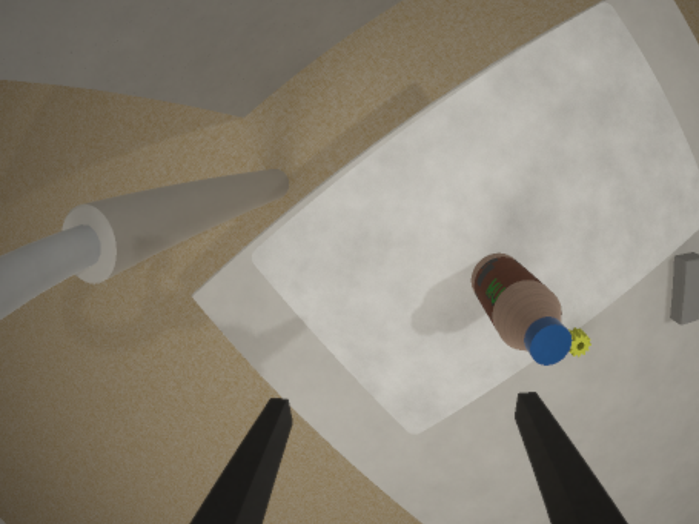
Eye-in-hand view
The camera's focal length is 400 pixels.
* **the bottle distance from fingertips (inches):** 6.1
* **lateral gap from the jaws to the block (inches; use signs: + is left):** -12.7
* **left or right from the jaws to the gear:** right
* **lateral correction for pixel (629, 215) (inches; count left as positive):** -9.4
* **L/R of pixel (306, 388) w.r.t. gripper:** left
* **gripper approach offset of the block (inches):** 8.7
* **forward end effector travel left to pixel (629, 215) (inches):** 9.7
